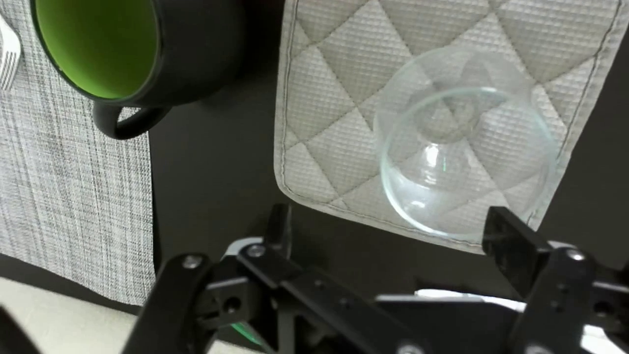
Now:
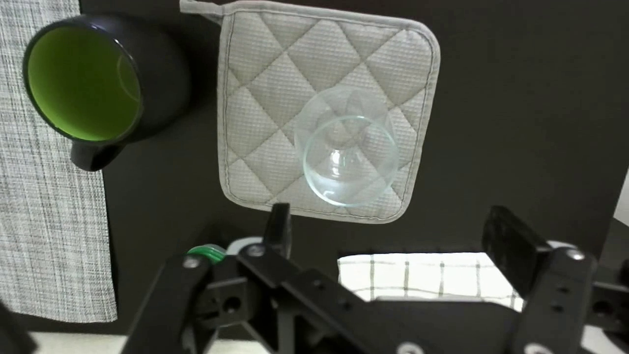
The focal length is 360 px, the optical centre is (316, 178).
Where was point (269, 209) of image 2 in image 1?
[332, 212]
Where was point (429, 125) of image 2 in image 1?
[590, 117]
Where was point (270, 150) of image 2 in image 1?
[340, 134]
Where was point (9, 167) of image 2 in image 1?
[63, 128]
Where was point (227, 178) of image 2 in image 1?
[282, 166]
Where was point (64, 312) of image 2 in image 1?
[107, 289]
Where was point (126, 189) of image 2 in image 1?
[171, 165]
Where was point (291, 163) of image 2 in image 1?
[366, 156]
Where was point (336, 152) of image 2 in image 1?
[433, 147]
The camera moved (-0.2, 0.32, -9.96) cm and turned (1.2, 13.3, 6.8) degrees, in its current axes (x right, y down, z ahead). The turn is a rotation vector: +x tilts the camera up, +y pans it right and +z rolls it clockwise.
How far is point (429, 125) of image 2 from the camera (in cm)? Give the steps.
Same point in image 1: (590, 117)
Lens distortion: small
With the camera's turn undone = (590, 117) rotated by (-1.2, -13.3, -6.8) degrees = (468, 109)
Parallax in x = 468 - 429 = 39 px
Pixels from centre = 468 - 316 = 152 px
Depth = (focal length · move right - pixels from centre · move ahead) / parallax = (360 · (-0.2) - 152 · (-9.96)) / 39 = (-72 - (-1513.92)) / 39 = 1441.92 / 39 = 37.0 cm
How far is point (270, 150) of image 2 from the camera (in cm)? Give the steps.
Same point in image 1: (340, 134)
Lens distortion: small
With the camera's turn undone = (340, 134) rotated by (-1.2, -13.3, -6.8) degrees = (251, 144)
Parallax in x = 251 - 270 = -19 px
Pixels from centre = 251 - 316 = -65 px
Depth = (focal length · move right - pixels from centre · move ahead) / parallax = (360 · (-0.2) - (-65) · (-9.96)) / (-19) = (-72 - 647.4) / (-19) = -719.4 / (-19) = 37.9 cm
